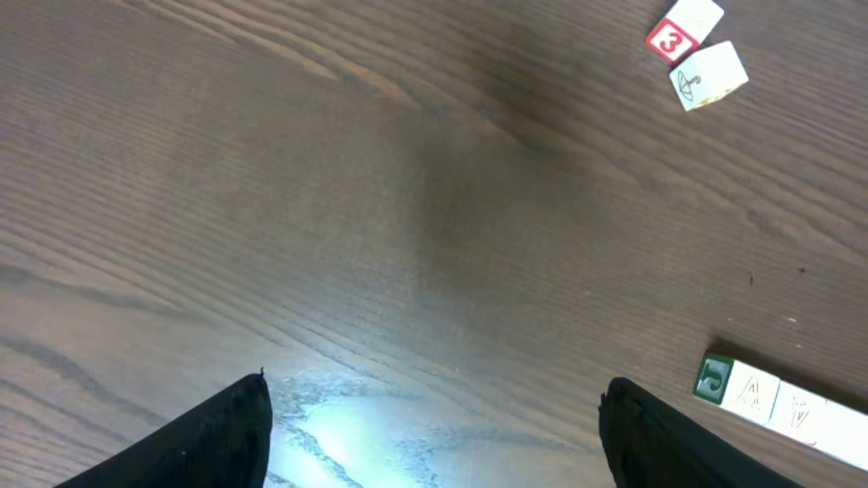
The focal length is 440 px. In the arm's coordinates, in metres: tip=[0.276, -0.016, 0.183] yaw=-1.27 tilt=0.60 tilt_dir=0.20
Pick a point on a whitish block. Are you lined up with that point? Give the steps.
Whitish block: at (709, 75)
Going straight down, the gripper lands at: (413, 338)
Offset right in the image ≈ 0.190 m
Offset up in the image ≈ 0.174 m
Image right, in the arm's axes = (cos(yaw), sin(yaw)) = (cos(-1.27), sin(-1.27)) = (0.296, -0.955)
Image up, in the arm's axes = (-sin(yaw), cos(yaw)) = (0.955, 0.296)
Move = offset right × image right + offset up × image up = 0.190 × (0.296, -0.955) + 0.174 × (0.955, 0.296) = (0.222, -0.130) m
Goal = tip + move = (0.276, -0.016) + (0.222, -0.130) = (0.498, -0.146) m
Distance to move = √(0.222² + (-0.130)²) = 0.257 m
Lined up (within 0.02 m)? 0.257 ≥ 0.02, so no
